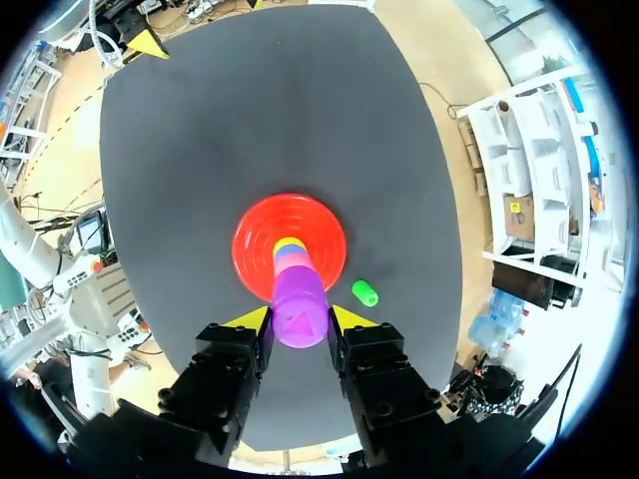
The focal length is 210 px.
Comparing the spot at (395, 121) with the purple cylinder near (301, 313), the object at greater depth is the spot at (395, 121).
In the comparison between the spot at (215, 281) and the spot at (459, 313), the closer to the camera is the spot at (215, 281).
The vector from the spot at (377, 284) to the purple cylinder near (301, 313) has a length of 0.284 metres.
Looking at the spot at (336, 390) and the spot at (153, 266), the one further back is the spot at (336, 390).
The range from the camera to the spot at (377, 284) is 0.348 metres.
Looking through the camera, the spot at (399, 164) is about 0.324 metres away.
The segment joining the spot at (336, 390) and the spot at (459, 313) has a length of 0.345 metres.
